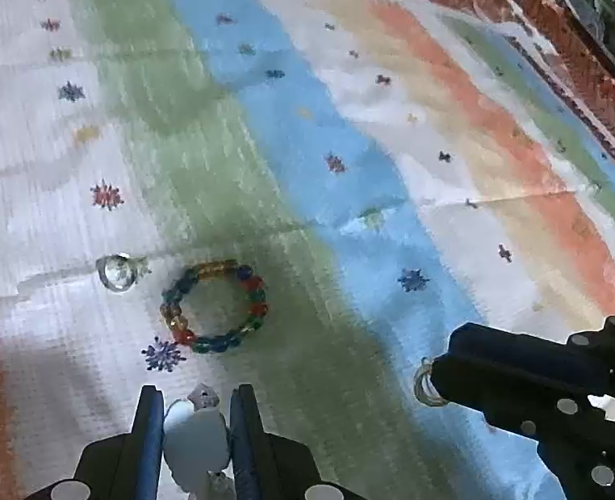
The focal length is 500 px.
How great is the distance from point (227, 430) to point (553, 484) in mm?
315

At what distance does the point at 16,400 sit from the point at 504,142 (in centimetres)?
58.5

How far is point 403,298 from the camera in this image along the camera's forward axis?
354 mm

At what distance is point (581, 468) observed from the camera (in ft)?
0.357

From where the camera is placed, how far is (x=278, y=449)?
9.3 centimetres

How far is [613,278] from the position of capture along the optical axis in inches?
20.70

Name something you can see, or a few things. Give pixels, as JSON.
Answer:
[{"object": "ring", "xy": [424, 381]}]

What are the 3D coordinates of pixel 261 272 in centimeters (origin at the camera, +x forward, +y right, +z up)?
(31.9, -2.9, -1.5)

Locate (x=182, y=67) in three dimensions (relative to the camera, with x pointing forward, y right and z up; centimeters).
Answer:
(42.1, -10.7, 16.8)

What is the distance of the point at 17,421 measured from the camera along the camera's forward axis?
20.2cm

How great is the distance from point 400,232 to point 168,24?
30.7 centimetres

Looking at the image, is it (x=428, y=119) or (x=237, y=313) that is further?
(x=428, y=119)

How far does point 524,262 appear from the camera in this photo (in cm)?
45.1

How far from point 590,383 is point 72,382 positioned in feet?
0.768

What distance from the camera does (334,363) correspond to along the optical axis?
0.988 ft

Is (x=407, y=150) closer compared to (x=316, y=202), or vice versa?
(x=316, y=202)

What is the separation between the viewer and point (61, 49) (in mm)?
377
